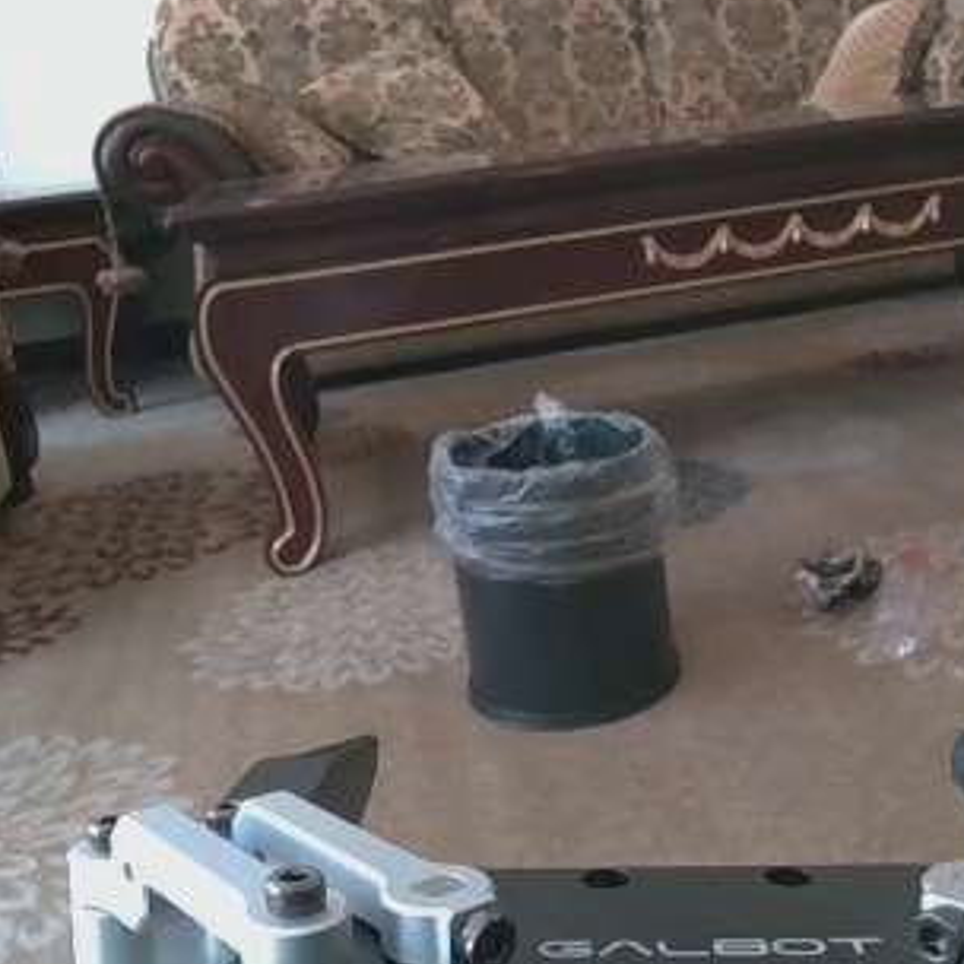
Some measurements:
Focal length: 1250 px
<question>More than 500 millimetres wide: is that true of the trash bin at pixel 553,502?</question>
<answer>No</answer>
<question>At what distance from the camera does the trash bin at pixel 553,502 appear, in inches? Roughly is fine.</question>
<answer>46</answer>
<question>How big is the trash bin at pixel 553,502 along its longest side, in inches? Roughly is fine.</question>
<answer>13</answer>
